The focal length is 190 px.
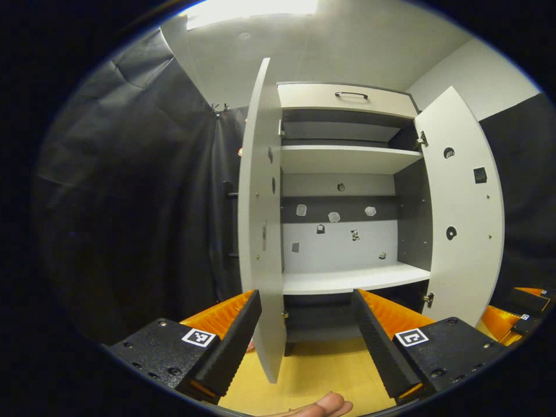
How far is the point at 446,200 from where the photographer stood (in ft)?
1.11

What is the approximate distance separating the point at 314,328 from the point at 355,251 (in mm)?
393

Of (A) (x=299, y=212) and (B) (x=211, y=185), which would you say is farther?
(B) (x=211, y=185)

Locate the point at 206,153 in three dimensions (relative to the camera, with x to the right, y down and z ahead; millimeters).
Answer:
(-398, -334, 921)

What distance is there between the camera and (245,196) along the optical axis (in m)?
0.23

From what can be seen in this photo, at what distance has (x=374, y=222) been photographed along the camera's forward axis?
0.70m

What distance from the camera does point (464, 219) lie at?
0.27 meters

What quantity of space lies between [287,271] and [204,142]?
83.9cm

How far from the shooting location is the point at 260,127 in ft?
0.90

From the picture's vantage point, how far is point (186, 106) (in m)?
0.65

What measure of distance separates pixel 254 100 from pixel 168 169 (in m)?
0.53

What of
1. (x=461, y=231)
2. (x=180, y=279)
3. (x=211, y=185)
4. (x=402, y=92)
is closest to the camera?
(x=461, y=231)

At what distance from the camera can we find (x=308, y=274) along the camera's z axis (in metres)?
0.64

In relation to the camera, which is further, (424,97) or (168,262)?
(424,97)

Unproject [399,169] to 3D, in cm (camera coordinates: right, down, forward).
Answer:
(47.7, -18.3, 61.0)

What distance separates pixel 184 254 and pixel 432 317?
95.6 cm

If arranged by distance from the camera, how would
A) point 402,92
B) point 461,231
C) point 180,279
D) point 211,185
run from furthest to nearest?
point 211,185 > point 180,279 > point 402,92 > point 461,231

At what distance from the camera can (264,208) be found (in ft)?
1.00

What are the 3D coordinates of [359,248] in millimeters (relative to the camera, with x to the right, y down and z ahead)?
(335, 193, 702)

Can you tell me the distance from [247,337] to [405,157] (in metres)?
0.65

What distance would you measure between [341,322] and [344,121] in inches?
32.50

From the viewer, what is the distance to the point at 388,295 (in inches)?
24.20

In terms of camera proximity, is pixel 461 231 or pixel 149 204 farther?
pixel 149 204
